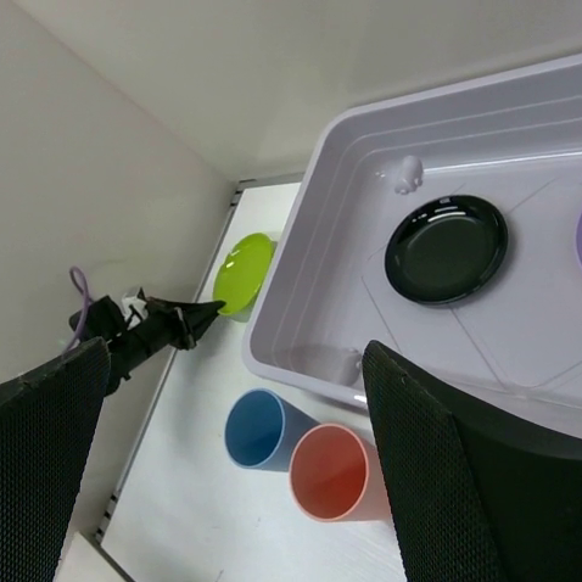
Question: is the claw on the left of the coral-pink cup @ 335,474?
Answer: Yep

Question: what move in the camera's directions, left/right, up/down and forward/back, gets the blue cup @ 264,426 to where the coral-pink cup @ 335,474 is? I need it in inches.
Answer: right by 2.8; down by 1.1; back by 2.9

